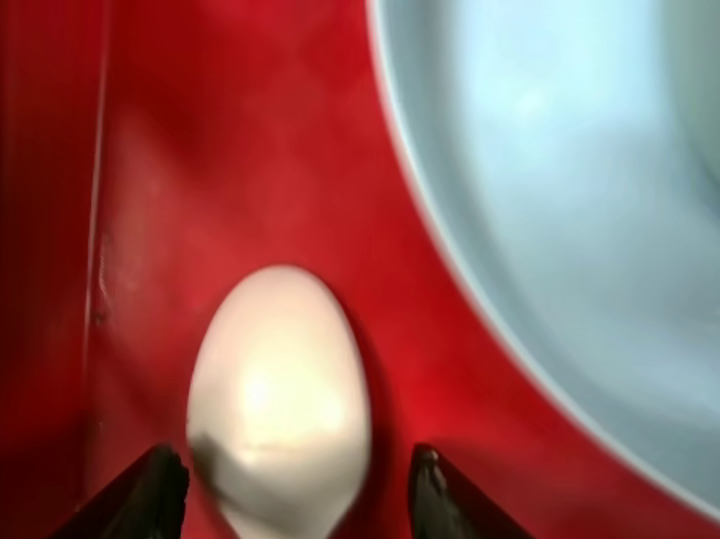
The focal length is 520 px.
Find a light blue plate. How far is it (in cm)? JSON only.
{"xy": [586, 240], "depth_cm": 8.7}
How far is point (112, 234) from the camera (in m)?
0.107
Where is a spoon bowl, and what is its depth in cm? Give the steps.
Position in the image: (276, 384)
Opposite edges: (188, 420), (370, 420)
Apparent span = 370 - 188 = 182 px
Actual span: about 3.5 cm
Depth = focal length * actual span / apparent span = 520 * 3.5 / 182 = 10.0 cm
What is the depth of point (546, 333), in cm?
8.6
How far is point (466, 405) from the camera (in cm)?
9.7
